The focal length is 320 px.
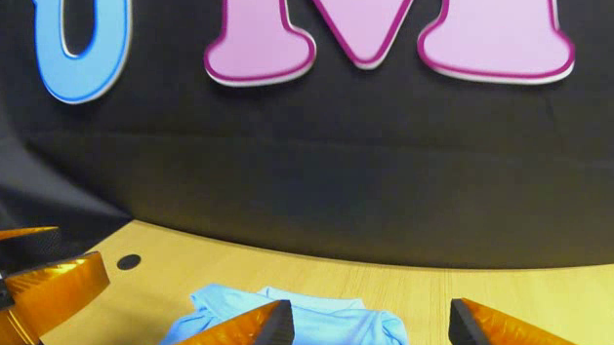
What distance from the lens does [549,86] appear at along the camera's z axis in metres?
0.213

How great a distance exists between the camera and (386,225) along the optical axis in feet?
1.251

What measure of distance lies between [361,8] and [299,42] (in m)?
0.066

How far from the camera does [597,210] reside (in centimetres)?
26.0

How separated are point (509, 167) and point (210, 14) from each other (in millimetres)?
357

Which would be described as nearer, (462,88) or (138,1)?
(462,88)

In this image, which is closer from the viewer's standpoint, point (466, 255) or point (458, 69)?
point (458, 69)

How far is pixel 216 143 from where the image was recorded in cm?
36.9

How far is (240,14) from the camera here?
0.262 meters

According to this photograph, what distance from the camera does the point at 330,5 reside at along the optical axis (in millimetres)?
238

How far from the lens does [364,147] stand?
1.030 feet

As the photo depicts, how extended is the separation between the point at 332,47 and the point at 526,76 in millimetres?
181

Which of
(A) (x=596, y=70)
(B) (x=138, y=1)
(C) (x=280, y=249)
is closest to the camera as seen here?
(A) (x=596, y=70)

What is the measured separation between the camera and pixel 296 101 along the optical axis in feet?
0.993

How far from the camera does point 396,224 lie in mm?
376

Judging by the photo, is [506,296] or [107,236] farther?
[107,236]

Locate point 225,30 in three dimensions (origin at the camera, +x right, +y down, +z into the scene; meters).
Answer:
(-0.087, -0.156, 0.274)

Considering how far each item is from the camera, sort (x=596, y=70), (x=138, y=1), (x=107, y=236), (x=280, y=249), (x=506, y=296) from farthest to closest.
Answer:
1. (x=107, y=236)
2. (x=280, y=249)
3. (x=506, y=296)
4. (x=138, y=1)
5. (x=596, y=70)

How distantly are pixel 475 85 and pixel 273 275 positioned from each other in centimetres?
40.6

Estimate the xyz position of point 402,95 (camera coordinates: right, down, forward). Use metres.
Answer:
(0.085, -0.080, 0.268)

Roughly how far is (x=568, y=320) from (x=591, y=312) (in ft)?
0.133

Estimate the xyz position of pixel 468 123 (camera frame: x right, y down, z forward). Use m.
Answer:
(0.150, -0.054, 0.264)

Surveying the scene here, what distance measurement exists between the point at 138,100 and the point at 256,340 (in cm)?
36.9
